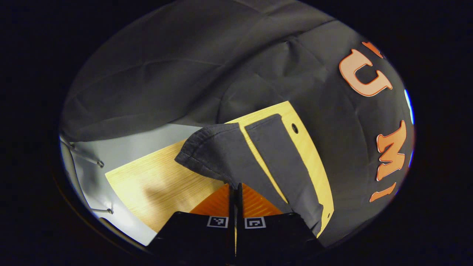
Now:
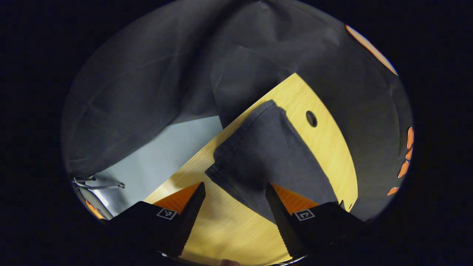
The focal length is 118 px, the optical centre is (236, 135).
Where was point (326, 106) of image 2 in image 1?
[304, 126]
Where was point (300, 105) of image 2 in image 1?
[289, 119]
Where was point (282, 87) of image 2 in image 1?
[280, 106]
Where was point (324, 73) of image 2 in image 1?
[307, 102]
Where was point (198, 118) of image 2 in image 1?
[196, 125]
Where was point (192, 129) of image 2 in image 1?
[188, 133]
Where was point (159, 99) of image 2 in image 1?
[183, 94]
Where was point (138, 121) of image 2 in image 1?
[155, 106]
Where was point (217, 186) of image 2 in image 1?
[249, 137]
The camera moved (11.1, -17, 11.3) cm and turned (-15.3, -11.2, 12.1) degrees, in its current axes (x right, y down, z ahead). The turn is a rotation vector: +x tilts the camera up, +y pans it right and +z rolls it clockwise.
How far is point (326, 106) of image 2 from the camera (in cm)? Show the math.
Same point in image 1: (304, 126)
Lens distortion: too large to triangulate
Depth by eye ≈ 34.2 cm
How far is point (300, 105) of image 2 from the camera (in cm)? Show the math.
Same point in image 1: (289, 119)
Lens distortion: too large to triangulate
Depth by eye ≈ 28.3 cm
